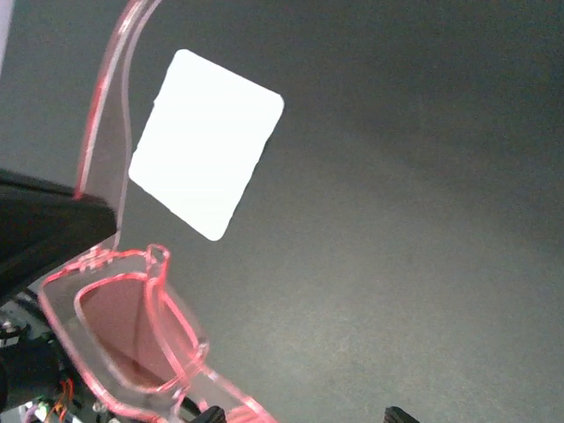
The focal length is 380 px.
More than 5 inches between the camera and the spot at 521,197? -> Yes.
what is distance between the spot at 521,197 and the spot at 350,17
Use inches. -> 7.1 inches.
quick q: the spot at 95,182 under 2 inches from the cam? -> No.
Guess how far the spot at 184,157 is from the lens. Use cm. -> 36.1 centimeters.
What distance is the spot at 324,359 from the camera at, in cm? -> 29.1 centimeters.
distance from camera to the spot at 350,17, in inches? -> 11.4 inches.
